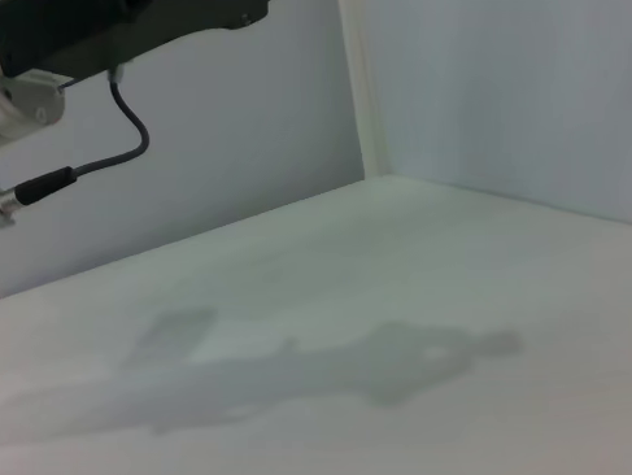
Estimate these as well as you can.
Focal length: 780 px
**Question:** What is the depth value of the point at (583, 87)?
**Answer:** around 0.537 m

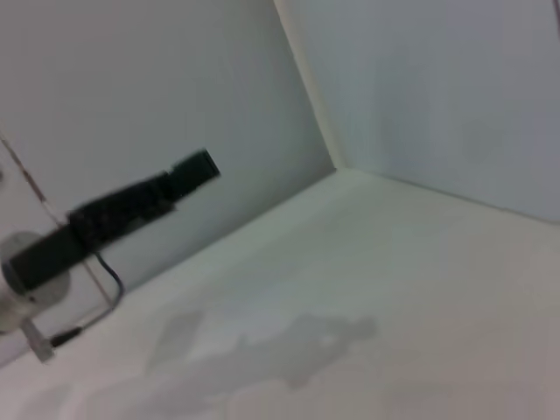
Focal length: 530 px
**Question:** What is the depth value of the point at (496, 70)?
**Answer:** around 0.441 m

